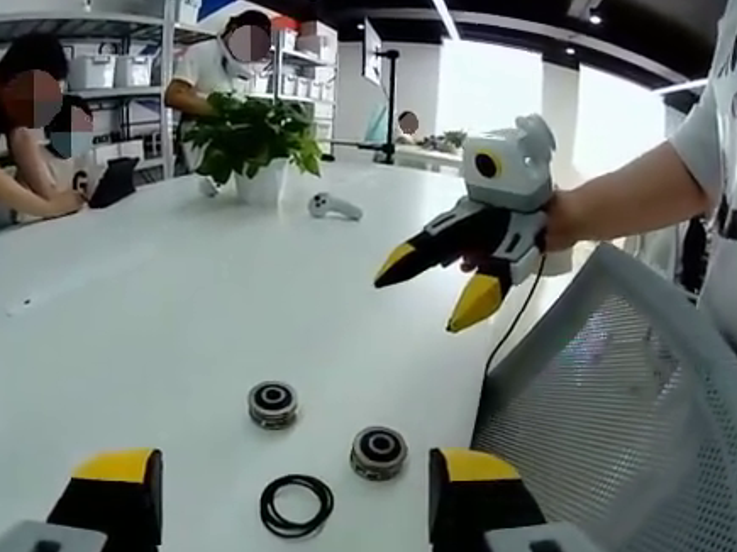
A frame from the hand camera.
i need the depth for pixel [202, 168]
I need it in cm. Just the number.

80.8

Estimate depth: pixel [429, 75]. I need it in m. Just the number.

4.672

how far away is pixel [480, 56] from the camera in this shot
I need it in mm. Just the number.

4365

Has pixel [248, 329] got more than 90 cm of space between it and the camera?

No

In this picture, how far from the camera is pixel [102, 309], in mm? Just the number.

383

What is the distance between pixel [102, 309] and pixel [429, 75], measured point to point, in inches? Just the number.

212.2

